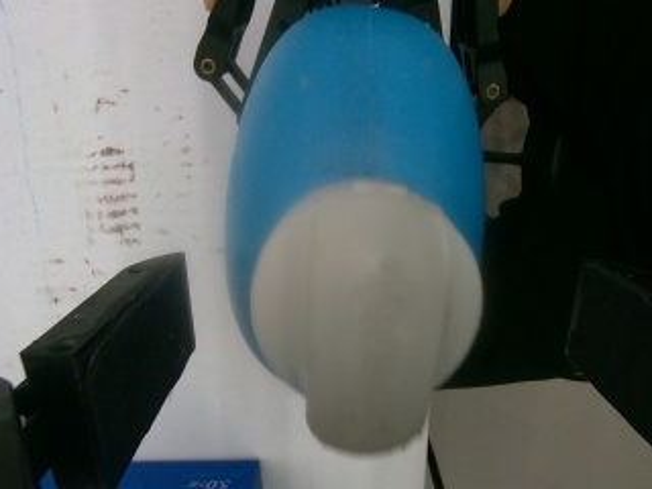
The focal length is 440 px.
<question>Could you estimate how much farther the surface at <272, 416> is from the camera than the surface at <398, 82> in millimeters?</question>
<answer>270 mm.</answer>
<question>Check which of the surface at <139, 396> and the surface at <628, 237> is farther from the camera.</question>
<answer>The surface at <628, 237>.</answer>
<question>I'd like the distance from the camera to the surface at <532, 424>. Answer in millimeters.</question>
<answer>1203 mm.</answer>
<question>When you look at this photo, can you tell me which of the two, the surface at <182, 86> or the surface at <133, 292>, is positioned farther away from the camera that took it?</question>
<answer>The surface at <182, 86>.</answer>
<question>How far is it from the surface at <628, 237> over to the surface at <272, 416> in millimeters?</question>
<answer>378 mm.</answer>
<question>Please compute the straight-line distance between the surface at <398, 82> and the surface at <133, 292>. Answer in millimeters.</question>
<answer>80 mm.</answer>
